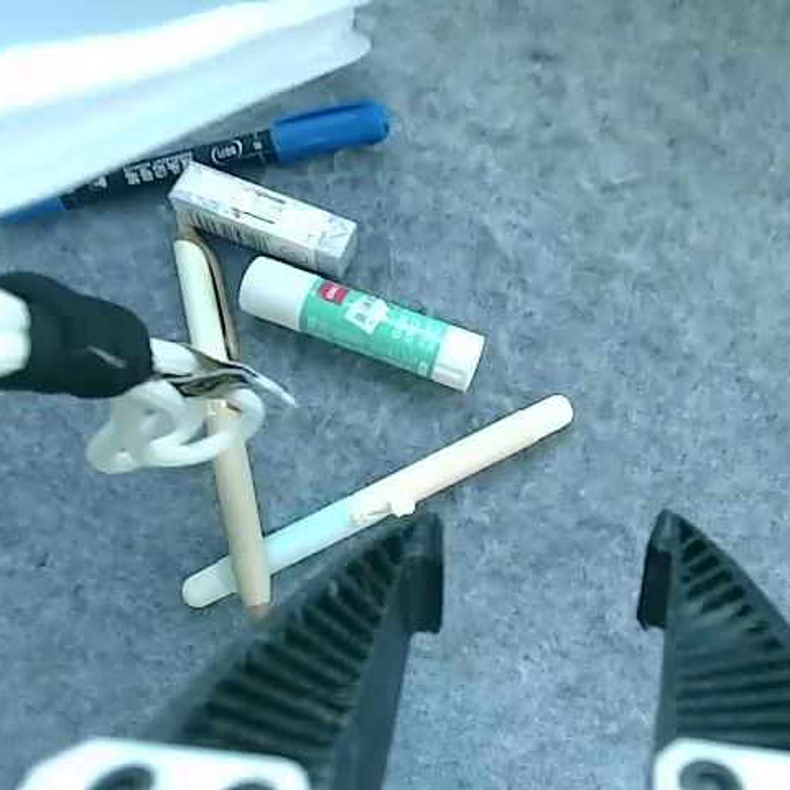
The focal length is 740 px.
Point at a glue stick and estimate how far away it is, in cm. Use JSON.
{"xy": [283, 295], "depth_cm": 24.9}
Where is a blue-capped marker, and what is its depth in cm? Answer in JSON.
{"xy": [326, 130], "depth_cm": 26.1}
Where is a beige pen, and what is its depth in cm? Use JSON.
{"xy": [213, 338], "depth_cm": 25.5}
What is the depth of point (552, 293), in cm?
26.3
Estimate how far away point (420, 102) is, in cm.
27.1
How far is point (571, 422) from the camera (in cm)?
25.7
